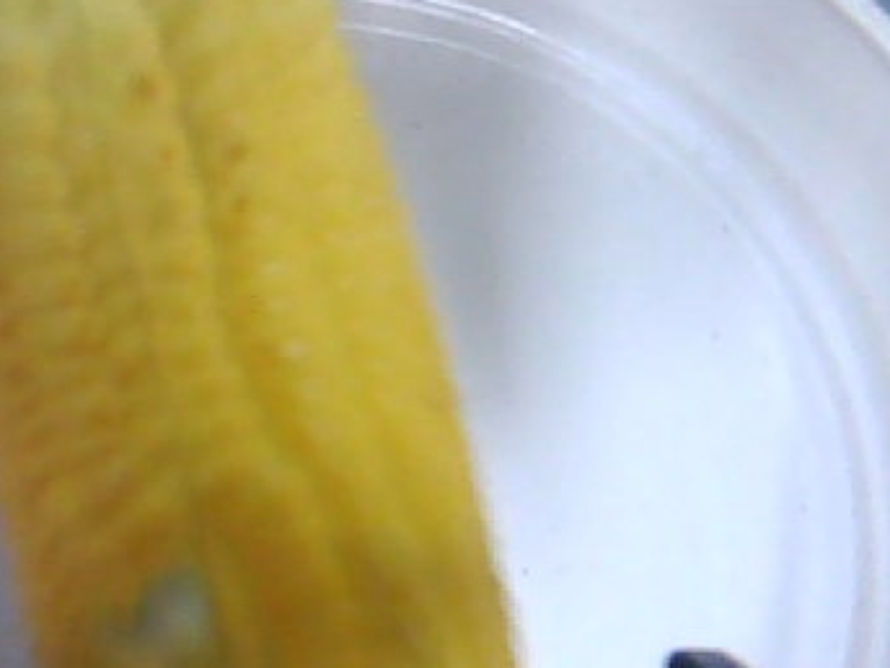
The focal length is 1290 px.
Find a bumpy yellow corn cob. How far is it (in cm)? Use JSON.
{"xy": [184, 293], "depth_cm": 10.1}
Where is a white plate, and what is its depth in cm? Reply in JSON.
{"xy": [777, 379], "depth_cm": 17.4}
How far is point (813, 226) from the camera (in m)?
0.167
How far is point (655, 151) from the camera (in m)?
0.168
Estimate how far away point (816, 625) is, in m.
0.177
